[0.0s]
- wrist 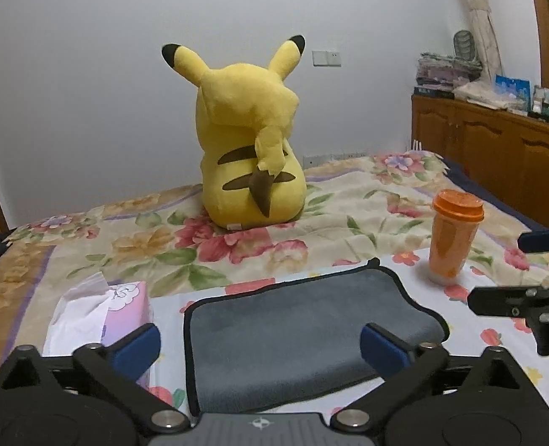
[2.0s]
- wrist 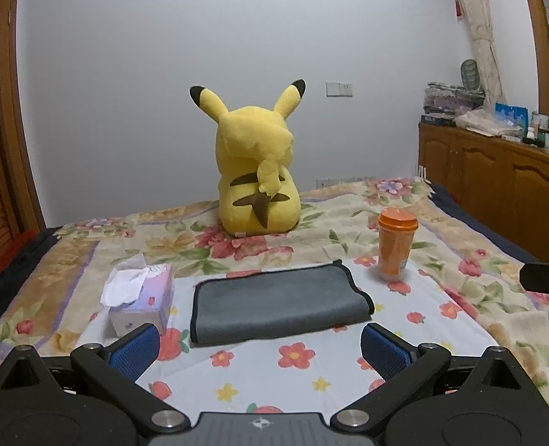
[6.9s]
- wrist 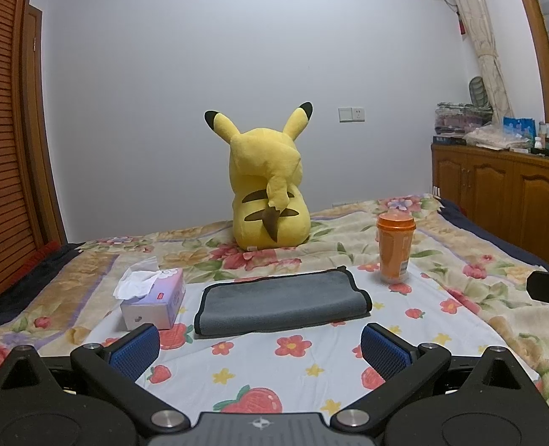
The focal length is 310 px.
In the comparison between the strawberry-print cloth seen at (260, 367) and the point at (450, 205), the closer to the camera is the strawberry-print cloth seen at (260, 367).
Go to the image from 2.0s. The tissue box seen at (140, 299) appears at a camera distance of 468 mm.
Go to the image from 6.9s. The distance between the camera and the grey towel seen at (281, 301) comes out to 552 mm.
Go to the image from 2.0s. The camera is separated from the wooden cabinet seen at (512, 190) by 1192 mm.
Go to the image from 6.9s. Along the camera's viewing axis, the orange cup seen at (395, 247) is 586 mm out.
